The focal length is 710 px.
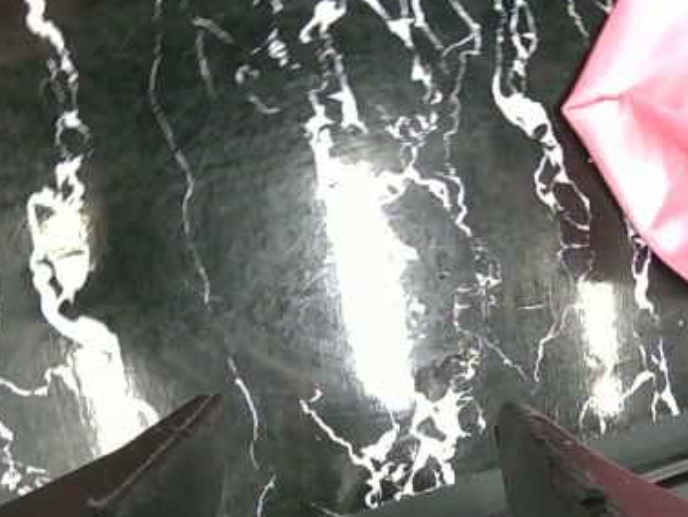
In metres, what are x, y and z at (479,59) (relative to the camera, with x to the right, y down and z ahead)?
(0.062, -0.091, 0.334)

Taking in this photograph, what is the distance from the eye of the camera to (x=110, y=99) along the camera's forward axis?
29.4 cm

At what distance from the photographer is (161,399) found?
31.0 centimetres

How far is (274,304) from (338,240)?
0.133 ft

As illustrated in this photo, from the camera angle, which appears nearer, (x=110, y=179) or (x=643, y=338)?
(x=110, y=179)

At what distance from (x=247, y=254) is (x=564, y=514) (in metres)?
0.230

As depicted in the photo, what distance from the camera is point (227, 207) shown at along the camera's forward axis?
12.22 inches

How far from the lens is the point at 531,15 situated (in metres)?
0.339

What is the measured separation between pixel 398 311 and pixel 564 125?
12.2 centimetres

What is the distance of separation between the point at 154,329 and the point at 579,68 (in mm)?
234

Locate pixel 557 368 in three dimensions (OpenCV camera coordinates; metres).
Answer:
(0.111, 0.057, 0.361)

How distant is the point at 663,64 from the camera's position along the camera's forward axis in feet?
1.181

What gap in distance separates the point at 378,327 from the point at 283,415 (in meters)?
0.060

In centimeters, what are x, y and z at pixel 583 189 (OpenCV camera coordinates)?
(12.0, -3.4, 35.5)

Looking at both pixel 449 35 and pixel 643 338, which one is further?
pixel 643 338

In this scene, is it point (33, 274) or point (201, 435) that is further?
point (33, 274)

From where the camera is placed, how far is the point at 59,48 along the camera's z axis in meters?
0.288

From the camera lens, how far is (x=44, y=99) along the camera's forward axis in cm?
28.8

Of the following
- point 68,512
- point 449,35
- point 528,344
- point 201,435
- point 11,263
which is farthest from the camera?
point 528,344

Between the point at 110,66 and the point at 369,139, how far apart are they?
111 millimetres

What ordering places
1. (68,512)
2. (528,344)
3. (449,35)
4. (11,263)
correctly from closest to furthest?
(68,512)
(11,263)
(449,35)
(528,344)

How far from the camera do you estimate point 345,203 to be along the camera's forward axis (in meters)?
0.324

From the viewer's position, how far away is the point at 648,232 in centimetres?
36.6
